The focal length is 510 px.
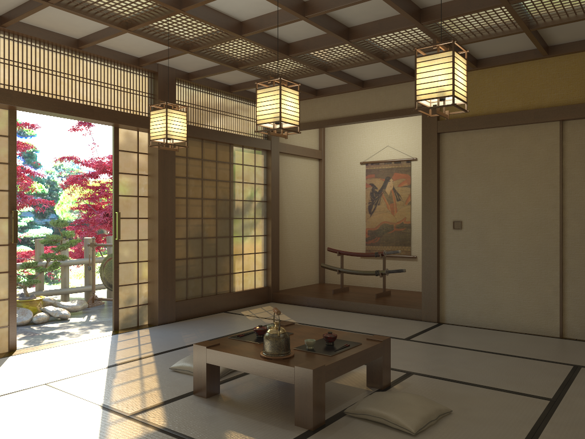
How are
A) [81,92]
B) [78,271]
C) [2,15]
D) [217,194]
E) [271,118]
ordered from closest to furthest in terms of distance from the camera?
[271,118]
[2,15]
[81,92]
[217,194]
[78,271]

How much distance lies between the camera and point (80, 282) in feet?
37.7

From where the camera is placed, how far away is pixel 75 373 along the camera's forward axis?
3.97 metres

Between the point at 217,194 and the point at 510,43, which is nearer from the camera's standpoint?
the point at 510,43

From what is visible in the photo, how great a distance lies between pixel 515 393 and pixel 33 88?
482 centimetres

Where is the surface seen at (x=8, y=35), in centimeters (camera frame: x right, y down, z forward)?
(-256, -166, 457)

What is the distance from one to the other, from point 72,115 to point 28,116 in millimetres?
6891

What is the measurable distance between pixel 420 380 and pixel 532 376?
35.3 inches

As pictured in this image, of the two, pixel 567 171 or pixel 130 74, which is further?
pixel 130 74

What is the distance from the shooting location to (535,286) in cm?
537

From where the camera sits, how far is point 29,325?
6291 millimetres

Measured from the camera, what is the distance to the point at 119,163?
561 cm

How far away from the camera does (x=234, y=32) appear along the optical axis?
4.60 m

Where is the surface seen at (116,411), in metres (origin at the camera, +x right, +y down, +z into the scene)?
(-1.11, 1.21, 3.19)

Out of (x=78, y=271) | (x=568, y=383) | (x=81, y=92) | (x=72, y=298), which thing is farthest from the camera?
(x=78, y=271)

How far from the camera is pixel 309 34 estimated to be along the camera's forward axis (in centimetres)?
500

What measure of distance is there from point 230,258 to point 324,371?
158 inches

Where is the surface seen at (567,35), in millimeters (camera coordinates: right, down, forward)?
(2667, -1784, 4922)

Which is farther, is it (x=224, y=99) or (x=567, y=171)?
(x=224, y=99)

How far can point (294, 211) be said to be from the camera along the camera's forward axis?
315 inches

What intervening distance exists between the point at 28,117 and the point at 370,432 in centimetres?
1054

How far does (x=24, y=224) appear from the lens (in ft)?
35.3

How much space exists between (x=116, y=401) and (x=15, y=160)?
8.62 feet
